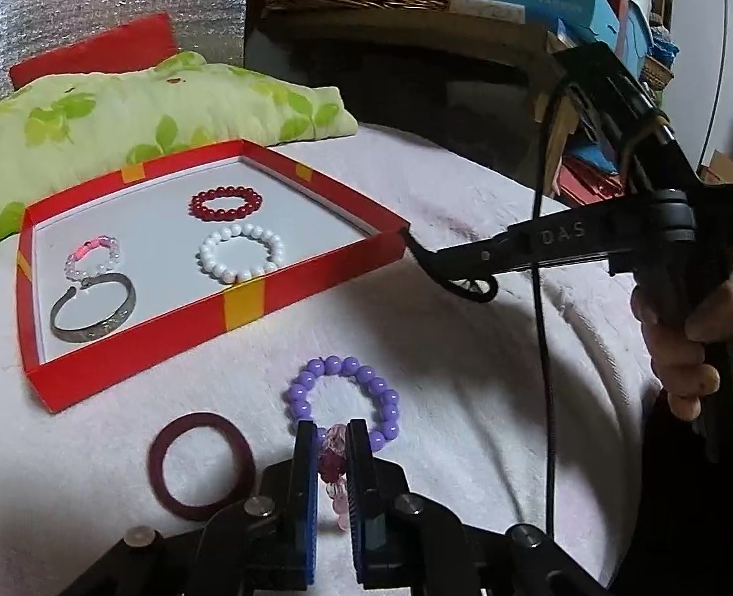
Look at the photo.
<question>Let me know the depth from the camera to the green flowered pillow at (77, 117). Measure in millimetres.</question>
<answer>~316 millimetres</answer>
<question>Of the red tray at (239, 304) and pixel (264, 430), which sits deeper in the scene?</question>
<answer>the red tray at (239, 304)</answer>
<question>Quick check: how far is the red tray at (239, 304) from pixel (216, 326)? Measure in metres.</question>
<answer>~0.018 metres</answer>
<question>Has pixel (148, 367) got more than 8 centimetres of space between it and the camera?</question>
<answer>yes</answer>
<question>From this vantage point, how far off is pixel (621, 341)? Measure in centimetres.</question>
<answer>~27.4 centimetres</answer>
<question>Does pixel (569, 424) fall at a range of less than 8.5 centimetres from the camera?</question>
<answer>no</answer>
